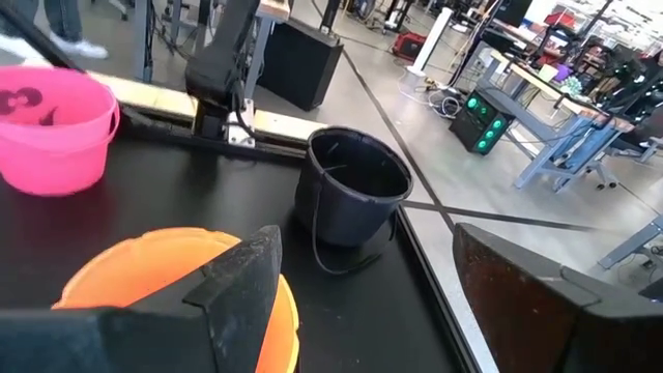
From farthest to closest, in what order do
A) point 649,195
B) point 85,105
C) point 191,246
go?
point 649,195, point 85,105, point 191,246

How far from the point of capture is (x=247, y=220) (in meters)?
0.524

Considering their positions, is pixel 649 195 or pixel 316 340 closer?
pixel 316 340

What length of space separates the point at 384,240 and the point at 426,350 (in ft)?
0.632

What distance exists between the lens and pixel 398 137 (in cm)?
303.0

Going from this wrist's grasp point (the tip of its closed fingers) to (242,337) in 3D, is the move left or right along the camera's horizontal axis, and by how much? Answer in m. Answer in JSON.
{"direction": "left", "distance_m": 0.031}

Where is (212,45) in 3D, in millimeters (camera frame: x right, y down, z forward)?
(-190, -224, 542)

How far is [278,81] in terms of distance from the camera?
2.716 m

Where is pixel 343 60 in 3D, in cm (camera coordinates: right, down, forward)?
(16.8, -152.4, 416.7)

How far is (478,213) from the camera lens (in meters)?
2.490

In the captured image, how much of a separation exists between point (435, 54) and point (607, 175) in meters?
2.799

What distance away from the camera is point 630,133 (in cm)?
344.4

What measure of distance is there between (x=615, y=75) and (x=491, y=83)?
104.4 centimetres

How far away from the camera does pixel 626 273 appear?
8.438 feet

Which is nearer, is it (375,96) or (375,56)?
(375,96)

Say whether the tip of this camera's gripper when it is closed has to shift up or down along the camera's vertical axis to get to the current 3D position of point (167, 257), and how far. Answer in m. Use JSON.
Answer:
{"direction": "down", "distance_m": 0.049}

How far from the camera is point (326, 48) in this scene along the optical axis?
2452 millimetres

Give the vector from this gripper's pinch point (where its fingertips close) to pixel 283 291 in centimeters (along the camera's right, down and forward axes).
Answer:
(-5.3, 7.9, 19.3)

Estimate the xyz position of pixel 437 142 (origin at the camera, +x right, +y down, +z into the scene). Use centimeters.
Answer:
(105.2, -39.9, 327.7)

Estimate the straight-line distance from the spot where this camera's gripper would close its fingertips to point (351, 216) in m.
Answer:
0.365

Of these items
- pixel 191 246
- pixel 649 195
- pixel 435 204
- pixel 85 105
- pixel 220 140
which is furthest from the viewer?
pixel 649 195

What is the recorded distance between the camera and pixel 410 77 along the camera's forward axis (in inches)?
174.03

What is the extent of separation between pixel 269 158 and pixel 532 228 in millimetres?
2629

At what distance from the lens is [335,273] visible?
1.644 ft

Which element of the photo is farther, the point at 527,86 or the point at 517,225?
the point at 527,86

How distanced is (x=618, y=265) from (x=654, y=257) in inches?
8.61

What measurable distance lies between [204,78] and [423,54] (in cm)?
451.3
